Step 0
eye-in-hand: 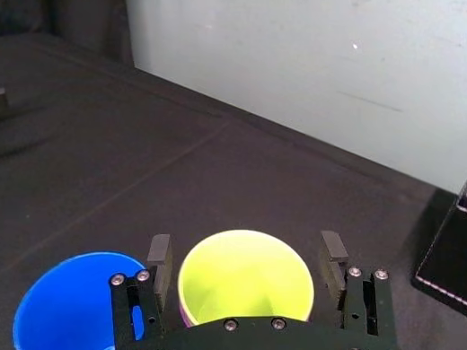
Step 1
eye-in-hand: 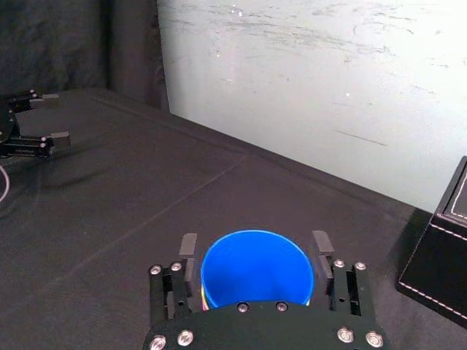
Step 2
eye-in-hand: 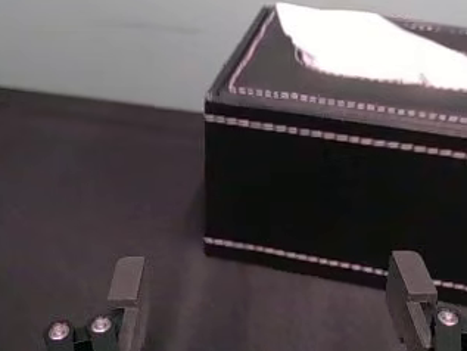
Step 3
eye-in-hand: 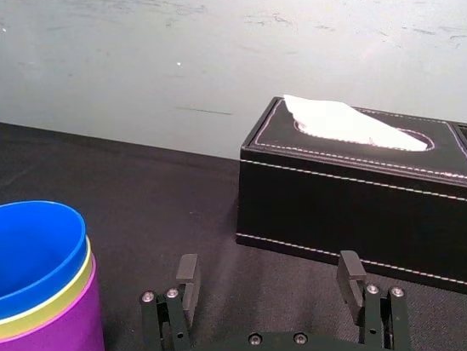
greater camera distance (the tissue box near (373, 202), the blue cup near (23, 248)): the tissue box
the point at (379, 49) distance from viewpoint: 54 centimetres
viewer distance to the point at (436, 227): 23 centimetres
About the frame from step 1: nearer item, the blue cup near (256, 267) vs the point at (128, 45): the blue cup near (256, 267)
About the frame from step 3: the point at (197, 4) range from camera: 60 centimetres
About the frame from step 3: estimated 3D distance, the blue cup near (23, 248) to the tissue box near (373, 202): 22 centimetres
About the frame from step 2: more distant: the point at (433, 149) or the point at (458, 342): the point at (433, 149)
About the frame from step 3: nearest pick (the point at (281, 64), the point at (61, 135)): the point at (61, 135)
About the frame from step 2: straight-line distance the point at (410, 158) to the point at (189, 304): 12 centimetres
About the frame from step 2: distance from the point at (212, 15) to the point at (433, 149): 46 centimetres
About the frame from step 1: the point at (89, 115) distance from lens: 63 centimetres
